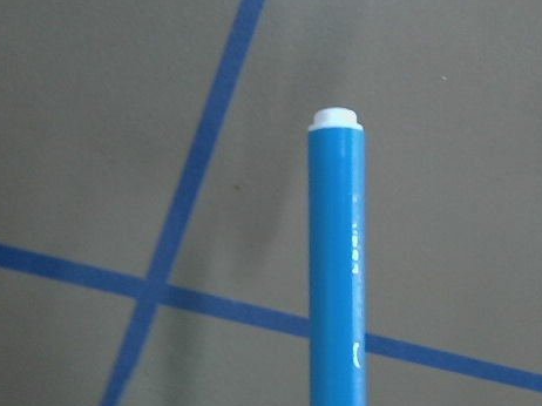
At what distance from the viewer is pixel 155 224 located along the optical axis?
243mm

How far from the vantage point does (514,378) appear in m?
0.297

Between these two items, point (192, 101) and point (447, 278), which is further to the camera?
point (447, 278)

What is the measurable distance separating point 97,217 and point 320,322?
0.129 meters

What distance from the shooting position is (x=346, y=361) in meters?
0.145

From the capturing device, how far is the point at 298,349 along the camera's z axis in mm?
266

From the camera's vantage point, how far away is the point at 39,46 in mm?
224

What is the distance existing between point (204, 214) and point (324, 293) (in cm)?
11.2

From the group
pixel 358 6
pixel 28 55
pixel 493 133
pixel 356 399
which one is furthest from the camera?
pixel 493 133

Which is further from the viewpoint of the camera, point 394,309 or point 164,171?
point 394,309

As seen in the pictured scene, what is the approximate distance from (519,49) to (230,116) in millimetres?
152

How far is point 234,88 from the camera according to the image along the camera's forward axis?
9.57 inches

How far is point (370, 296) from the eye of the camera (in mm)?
271

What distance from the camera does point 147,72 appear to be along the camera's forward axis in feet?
0.769

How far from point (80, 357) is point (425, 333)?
0.169m

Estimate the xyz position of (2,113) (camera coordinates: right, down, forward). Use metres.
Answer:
(-0.109, -0.037, 0.225)

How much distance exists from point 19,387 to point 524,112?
10.85 inches

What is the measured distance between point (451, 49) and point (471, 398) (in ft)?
0.609

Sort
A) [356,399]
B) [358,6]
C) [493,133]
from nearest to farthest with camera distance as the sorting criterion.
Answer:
[356,399], [358,6], [493,133]

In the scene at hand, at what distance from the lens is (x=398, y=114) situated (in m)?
0.261

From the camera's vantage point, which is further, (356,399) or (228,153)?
(228,153)

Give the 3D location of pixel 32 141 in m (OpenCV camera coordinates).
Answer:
(-0.099, -0.026, 0.228)

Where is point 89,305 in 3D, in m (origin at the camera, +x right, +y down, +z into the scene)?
(-0.080, 0.045, 0.242)
